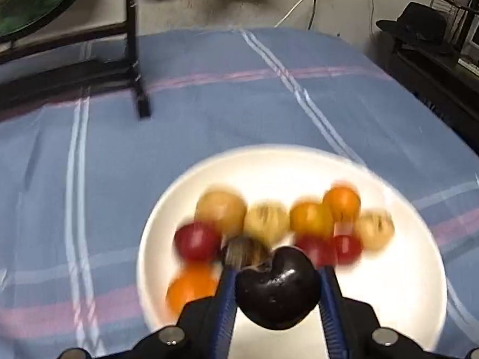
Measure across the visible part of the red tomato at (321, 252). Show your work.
True size ≈ 3.4 cm
Opposite edges: (303, 234), (333, 265)
Size in pixels = √((333 - 303)² + (265 - 234)²) = 43 px
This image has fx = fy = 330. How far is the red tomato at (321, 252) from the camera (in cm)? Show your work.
Distance = focal length · true size / size in pixels = 330 · 3.4 / 43 = 26.1 cm
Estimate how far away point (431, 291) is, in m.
0.254
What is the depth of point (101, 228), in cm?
27.3
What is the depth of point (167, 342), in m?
0.075
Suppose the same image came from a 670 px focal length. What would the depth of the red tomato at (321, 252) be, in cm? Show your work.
Distance = focal length · true size / size in pixels = 670 · 3.4 / 43 = 53.0 cm
